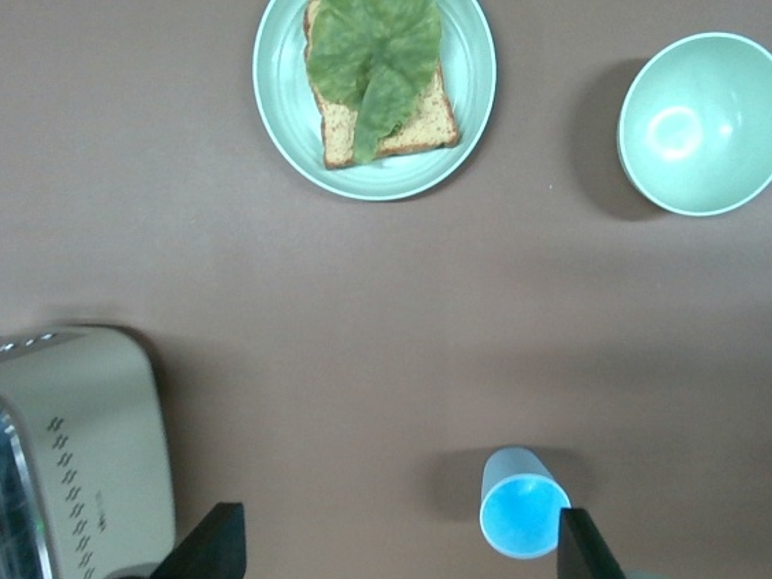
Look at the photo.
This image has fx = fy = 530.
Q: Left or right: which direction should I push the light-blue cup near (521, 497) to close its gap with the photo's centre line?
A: Left
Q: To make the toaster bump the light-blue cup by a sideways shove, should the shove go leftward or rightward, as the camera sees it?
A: Rightward
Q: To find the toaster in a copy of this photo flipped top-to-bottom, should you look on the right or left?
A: Left
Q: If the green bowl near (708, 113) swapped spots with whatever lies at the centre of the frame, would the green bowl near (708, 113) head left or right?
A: Left
